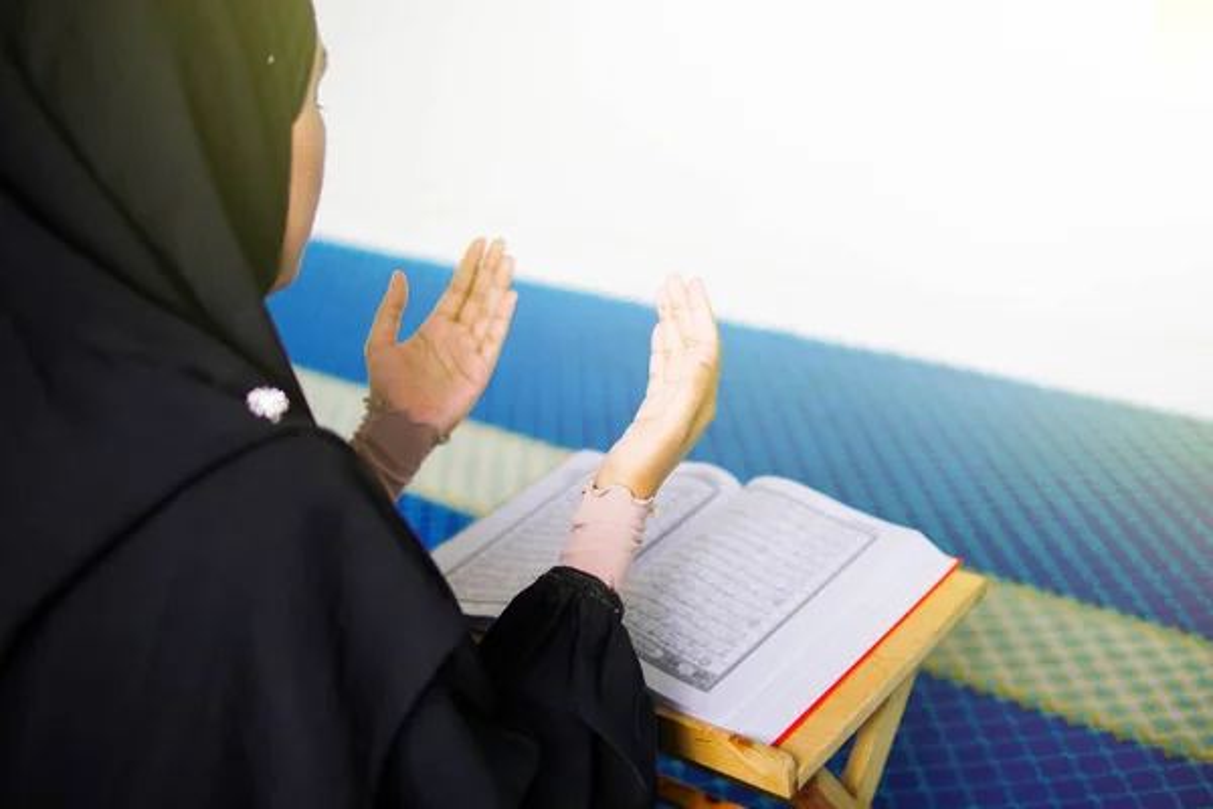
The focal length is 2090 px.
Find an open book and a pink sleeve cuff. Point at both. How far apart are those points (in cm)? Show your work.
Open book: pixel (722, 585), depth ≈ 145.0 cm
Pink sleeve cuff: pixel (607, 532), depth ≈ 138.2 cm
Offset across the image ≈ 9.0 cm
Depth offset = 145.0 - 138.2 = 6.8 cm
Total distance = √(offset across the image² + depth offset²) = √(9.0² + 6.8²) = 11.3 cm
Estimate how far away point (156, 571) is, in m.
1.169
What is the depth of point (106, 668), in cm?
117.6
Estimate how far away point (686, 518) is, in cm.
156.1
